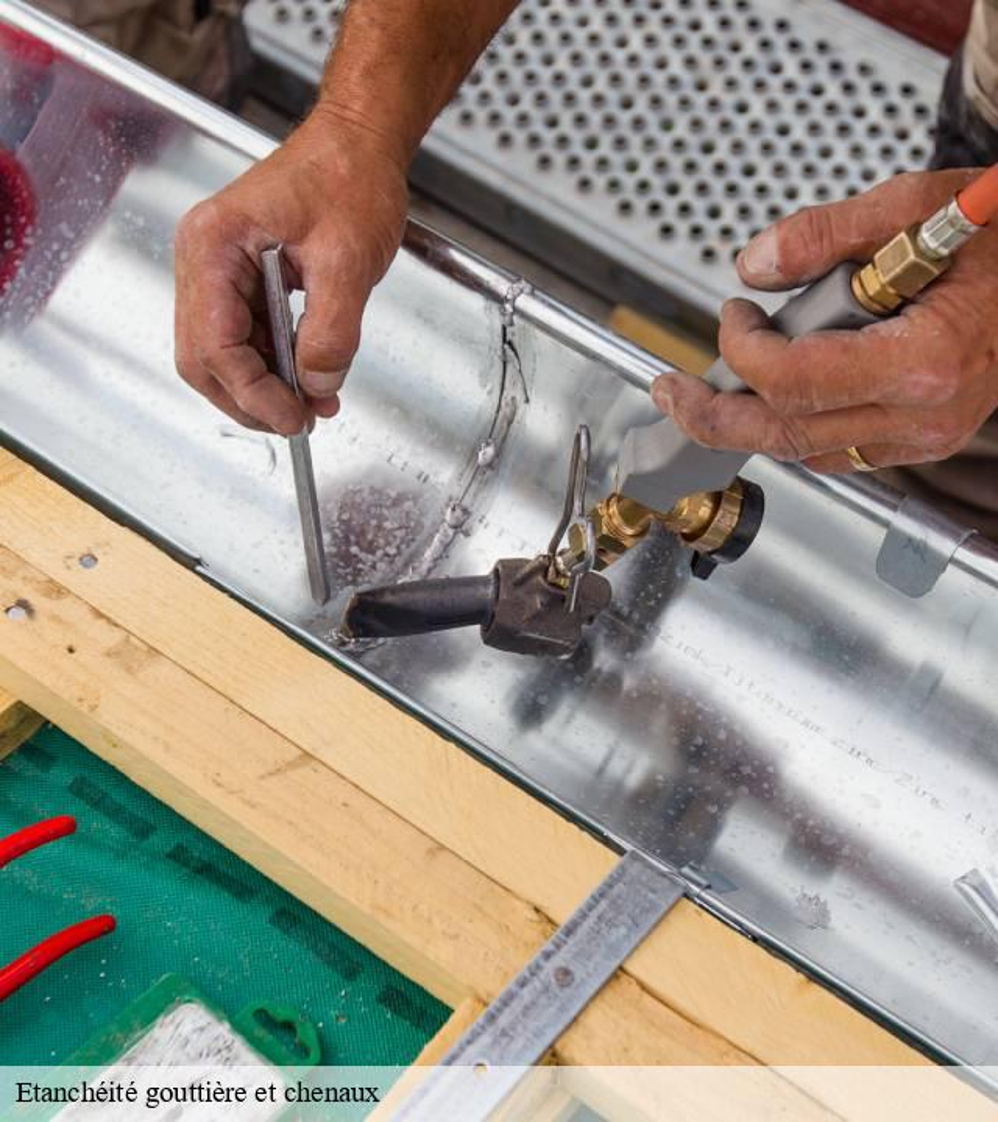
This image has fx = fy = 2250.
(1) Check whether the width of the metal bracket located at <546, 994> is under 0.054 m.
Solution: yes
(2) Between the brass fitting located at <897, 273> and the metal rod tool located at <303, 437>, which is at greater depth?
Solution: The metal rod tool is the more distant one.
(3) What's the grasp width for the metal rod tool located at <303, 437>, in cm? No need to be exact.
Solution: Close to 1 cm.
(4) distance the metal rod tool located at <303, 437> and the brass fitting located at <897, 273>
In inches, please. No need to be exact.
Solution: Straight line: 15 in.
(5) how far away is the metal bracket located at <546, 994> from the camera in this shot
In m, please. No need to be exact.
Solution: Estimated at 1.00 m.
